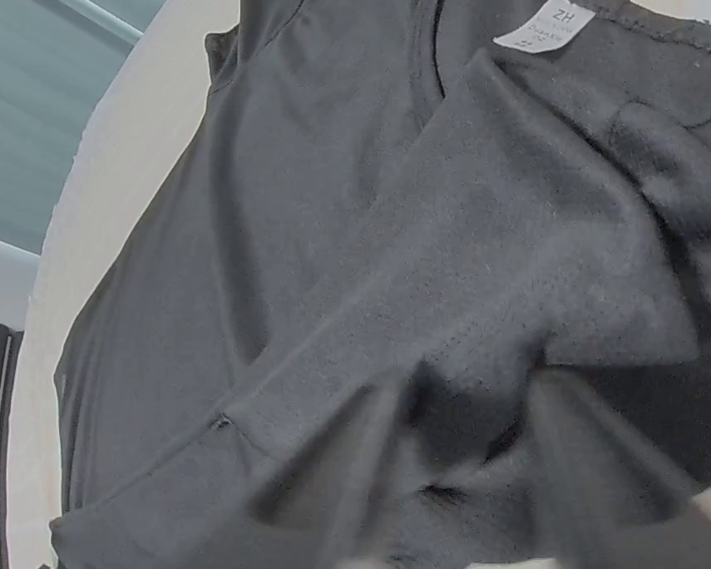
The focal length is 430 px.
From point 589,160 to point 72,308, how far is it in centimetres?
64.3

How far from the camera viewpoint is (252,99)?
0.884ft

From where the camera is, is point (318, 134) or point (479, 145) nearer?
point (479, 145)

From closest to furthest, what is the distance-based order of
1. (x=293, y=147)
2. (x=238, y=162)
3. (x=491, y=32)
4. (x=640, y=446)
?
1. (x=640, y=446)
2. (x=491, y=32)
3. (x=293, y=147)
4. (x=238, y=162)

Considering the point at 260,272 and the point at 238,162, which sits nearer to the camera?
the point at 260,272

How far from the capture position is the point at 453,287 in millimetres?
136

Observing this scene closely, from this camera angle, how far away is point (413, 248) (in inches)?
5.77

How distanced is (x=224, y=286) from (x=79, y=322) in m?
0.322

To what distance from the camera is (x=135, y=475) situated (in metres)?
0.263

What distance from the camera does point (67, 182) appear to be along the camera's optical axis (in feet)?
3.975

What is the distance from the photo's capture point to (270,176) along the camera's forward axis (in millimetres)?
227

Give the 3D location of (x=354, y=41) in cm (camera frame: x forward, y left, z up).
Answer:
(20.3, 0.4, 12.5)

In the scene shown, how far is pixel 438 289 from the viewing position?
0.455 ft

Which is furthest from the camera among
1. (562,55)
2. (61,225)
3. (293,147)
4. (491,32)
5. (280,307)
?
(61,225)

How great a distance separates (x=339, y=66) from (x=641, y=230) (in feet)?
0.567

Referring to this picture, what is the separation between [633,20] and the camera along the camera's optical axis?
0.096m

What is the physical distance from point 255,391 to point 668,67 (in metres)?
0.189

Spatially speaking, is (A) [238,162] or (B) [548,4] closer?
(B) [548,4]

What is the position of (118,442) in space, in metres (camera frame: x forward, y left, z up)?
(0.297, 0.165, -0.116)

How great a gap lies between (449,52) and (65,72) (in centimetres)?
193.3

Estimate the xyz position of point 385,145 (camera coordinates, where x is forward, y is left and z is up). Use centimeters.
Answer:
(16.6, -1.1, 5.5)

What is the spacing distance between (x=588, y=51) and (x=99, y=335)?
1.443 ft

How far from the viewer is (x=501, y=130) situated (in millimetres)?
125
